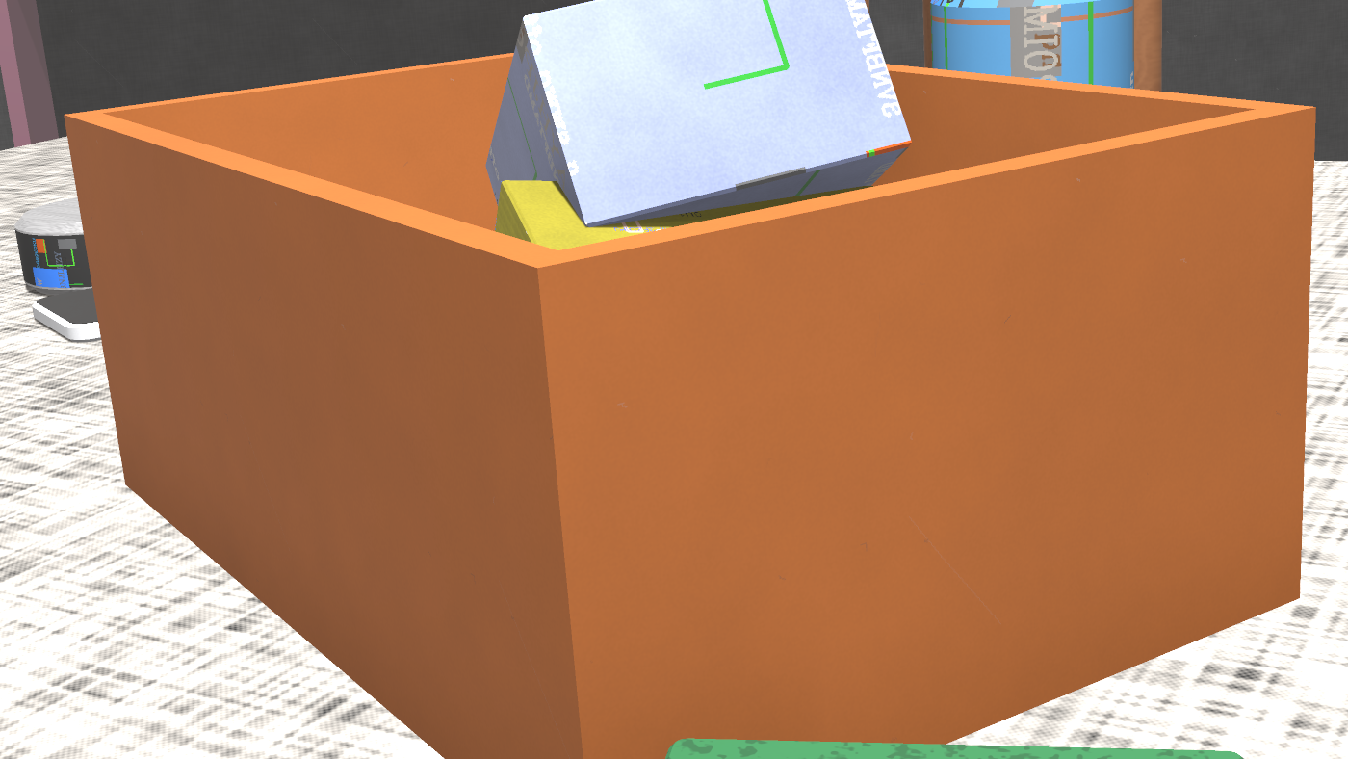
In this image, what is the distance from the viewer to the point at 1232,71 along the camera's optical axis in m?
3.112

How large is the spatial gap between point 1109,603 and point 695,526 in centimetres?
11.7

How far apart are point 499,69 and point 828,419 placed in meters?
0.305

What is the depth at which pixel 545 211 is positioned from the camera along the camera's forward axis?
42.0 centimetres

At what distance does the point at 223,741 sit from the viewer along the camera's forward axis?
40.9 cm

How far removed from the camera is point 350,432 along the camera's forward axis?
15.72 inches

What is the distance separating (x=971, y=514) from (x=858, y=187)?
4.59 inches

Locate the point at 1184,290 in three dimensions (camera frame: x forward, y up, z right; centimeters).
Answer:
(39.6, 1.9, 11.2)

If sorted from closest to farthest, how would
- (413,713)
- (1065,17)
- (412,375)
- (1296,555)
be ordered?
1. (412,375)
2. (413,713)
3. (1296,555)
4. (1065,17)

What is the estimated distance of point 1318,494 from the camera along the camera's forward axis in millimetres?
505

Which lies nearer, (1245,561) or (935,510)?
(935,510)

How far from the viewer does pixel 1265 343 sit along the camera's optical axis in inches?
16.32

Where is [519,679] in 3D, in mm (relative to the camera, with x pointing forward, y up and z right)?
(350, -58, -30)

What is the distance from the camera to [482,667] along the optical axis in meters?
0.364

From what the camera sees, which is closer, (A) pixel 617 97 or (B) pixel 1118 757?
(B) pixel 1118 757

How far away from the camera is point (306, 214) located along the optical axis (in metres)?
0.393

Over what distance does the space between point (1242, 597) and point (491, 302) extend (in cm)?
20.8
